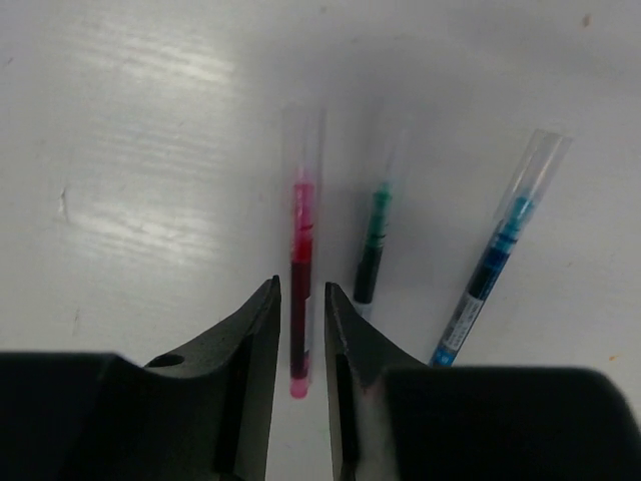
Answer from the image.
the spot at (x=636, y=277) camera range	20.5 centimeters.
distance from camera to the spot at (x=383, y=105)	16.0 centimeters.
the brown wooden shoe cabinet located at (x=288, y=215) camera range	Not found.
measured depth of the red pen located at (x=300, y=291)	17.9 centimeters.
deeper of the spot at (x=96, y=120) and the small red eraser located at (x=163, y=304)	No small red eraser visible.
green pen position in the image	(x=372, y=252)
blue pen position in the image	(x=496, y=263)
